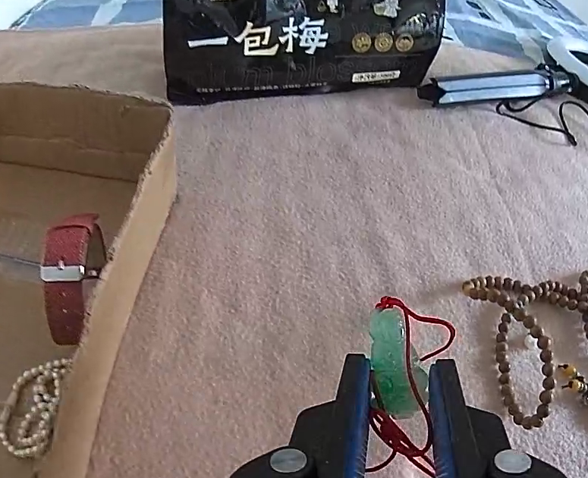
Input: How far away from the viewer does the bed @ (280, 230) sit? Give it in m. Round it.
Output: About 0.28 meters
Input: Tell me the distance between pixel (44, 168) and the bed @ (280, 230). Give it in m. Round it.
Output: About 0.17 meters
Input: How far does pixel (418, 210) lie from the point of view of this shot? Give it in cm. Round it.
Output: About 30 centimeters
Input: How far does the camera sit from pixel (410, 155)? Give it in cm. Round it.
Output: About 34 centimeters
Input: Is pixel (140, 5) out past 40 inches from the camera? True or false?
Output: False
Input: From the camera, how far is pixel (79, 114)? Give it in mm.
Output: About 264 millimeters
